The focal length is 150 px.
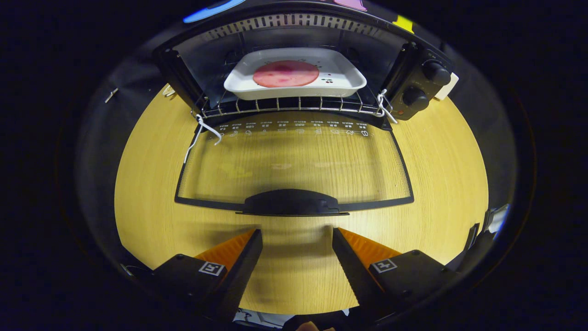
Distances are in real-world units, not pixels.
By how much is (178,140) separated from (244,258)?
258 millimetres

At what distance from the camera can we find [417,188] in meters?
0.182

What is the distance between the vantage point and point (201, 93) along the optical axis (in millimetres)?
157

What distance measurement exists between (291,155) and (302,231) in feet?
0.361

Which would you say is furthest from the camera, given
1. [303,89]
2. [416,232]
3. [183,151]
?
[183,151]

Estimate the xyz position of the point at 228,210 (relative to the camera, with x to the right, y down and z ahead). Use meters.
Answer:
(-0.088, 0.057, 0.173)

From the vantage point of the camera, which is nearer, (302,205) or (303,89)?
(303,89)

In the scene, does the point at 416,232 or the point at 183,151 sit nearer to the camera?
the point at 416,232

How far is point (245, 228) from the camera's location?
167 millimetres

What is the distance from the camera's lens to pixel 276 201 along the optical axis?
17.3 cm

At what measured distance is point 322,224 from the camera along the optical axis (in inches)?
6.63

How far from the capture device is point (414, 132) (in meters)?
0.216

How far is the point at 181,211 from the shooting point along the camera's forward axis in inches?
6.76

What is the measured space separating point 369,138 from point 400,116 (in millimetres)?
73

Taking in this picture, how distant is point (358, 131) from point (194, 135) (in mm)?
265

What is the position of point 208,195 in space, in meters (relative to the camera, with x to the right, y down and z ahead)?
(-0.123, 0.038, 0.180)

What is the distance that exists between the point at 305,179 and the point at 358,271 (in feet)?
0.434

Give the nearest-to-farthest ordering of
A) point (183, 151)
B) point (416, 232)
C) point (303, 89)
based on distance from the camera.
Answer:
point (303, 89) → point (416, 232) → point (183, 151)

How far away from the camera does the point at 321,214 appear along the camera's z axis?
0.166 metres

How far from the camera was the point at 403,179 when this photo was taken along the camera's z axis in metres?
0.187

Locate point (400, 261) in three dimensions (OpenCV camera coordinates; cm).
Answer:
(6.5, 6.5, 6.1)

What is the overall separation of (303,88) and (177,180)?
0.783 feet

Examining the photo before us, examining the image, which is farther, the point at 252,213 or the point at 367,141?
the point at 367,141
